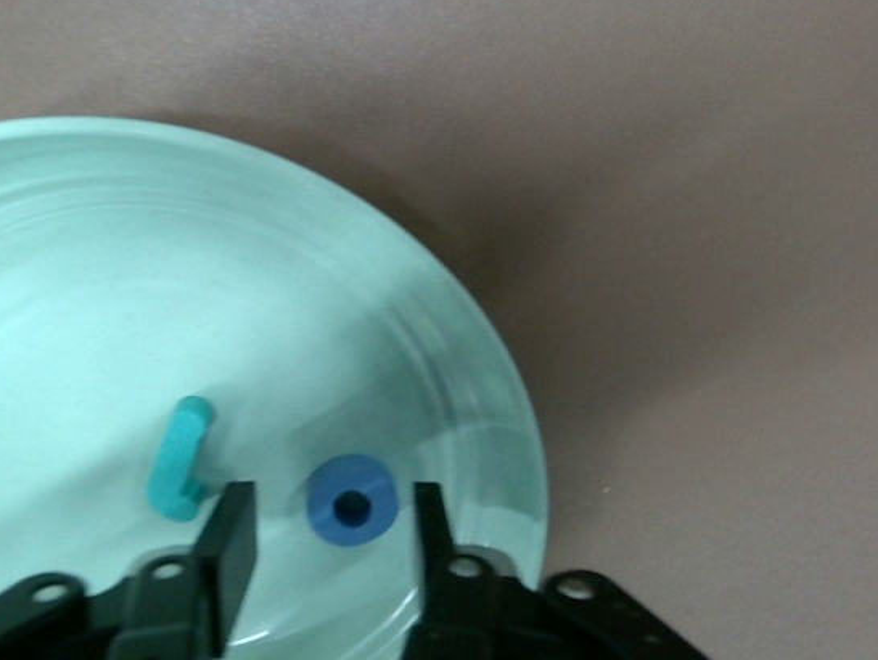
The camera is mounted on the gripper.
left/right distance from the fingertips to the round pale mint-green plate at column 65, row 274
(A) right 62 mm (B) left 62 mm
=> (B) left 62 mm
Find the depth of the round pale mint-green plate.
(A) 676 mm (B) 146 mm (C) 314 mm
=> (B) 146 mm
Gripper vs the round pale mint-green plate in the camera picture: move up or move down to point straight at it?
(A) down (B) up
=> (B) up
